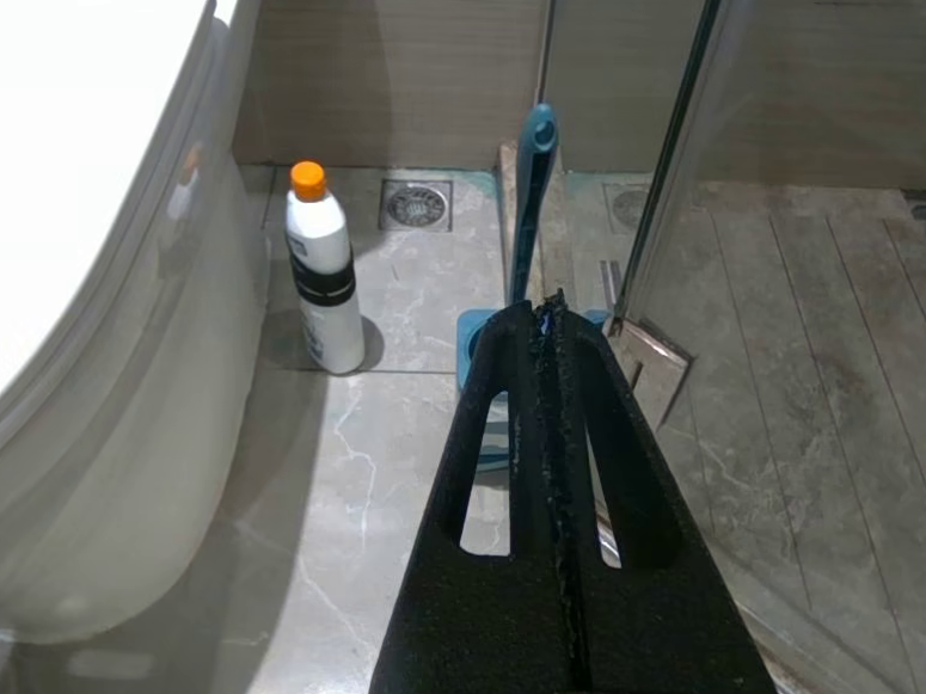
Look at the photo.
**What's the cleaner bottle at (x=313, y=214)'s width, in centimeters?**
6 cm

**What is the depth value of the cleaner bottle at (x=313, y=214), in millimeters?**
723 mm

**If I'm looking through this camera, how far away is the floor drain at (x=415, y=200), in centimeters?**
108 cm

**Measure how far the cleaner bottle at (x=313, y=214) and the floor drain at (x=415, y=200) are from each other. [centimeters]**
37 cm

